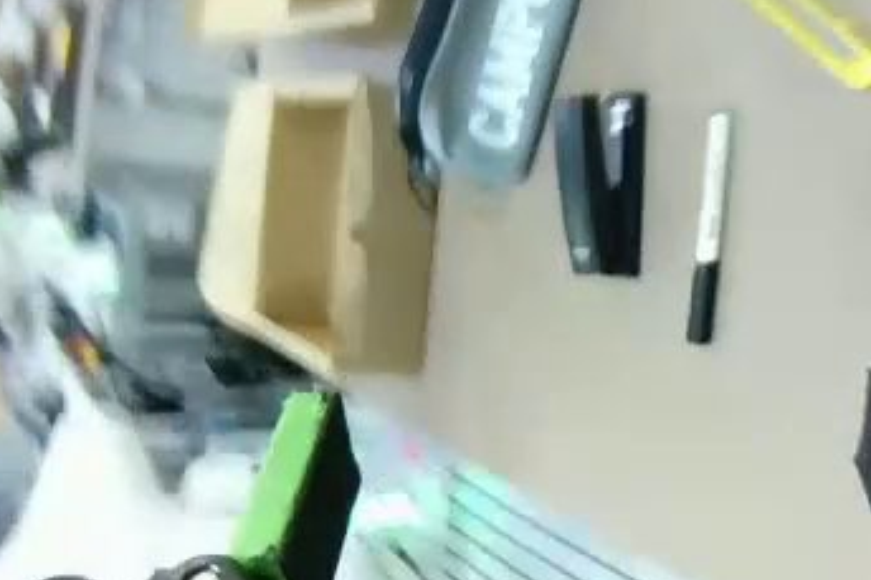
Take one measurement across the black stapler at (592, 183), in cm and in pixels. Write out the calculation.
Actual size ≈ 5.3 cm
Edge pixels: (560, 183), (641, 183)
Size in the image = 641 − 560 = 81 px
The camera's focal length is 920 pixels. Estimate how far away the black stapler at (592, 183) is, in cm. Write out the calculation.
Depth = focal length × actual size / size in the image = 920 × 5.3 / 81 = 60.2 cm
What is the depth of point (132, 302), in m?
2.293
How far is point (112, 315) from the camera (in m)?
2.258
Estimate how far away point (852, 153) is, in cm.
46.7
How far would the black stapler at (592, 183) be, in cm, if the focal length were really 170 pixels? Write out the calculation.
Depth = focal length × actual size / size in the image = 170 × 5.3 / 81 = 11.1 cm
